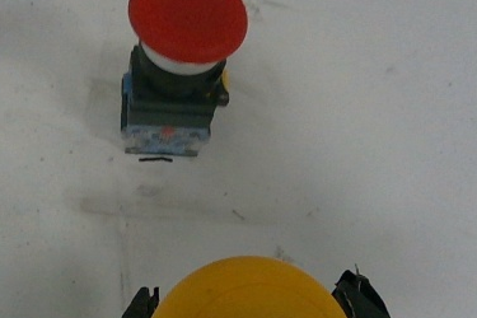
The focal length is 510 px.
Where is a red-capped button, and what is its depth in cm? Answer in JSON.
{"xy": [186, 12], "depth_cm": 15.8}
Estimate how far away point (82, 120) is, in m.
0.22
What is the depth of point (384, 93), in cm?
25.6
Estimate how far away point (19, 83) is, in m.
0.23
